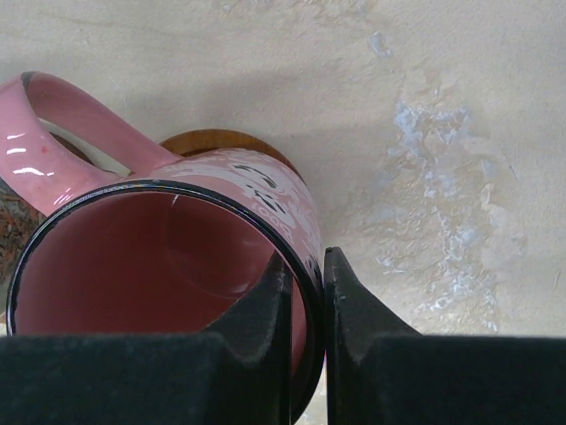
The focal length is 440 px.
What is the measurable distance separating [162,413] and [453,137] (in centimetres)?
23.5

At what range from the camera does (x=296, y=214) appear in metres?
0.146

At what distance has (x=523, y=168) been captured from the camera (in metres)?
0.236

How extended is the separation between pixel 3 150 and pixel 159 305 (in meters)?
0.077

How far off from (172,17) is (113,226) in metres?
0.138

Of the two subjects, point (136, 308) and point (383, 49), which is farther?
point (383, 49)

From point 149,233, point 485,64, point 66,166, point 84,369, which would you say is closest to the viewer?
point 84,369

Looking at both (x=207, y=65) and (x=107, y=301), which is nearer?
(x=107, y=301)

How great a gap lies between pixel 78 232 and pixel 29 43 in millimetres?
162

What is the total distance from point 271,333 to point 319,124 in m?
0.177

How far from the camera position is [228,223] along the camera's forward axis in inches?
7.23

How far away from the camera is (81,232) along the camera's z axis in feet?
0.443

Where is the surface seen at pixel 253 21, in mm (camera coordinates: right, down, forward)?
(-16, -102, 233)

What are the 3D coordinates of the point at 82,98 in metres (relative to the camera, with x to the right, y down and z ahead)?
(-0.064, -0.037, 0.144)

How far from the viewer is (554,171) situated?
23.5 cm

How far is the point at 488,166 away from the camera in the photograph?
23.6 cm

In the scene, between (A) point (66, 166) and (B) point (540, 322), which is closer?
(A) point (66, 166)

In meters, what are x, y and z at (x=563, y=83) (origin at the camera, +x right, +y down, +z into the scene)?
(0.155, -0.071, 0.229)

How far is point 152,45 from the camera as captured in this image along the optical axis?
0.779 ft

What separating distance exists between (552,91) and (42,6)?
279 millimetres

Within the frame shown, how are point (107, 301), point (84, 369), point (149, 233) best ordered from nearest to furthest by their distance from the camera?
point (84, 369)
point (107, 301)
point (149, 233)

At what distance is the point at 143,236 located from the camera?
169 millimetres

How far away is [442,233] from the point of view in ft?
0.796
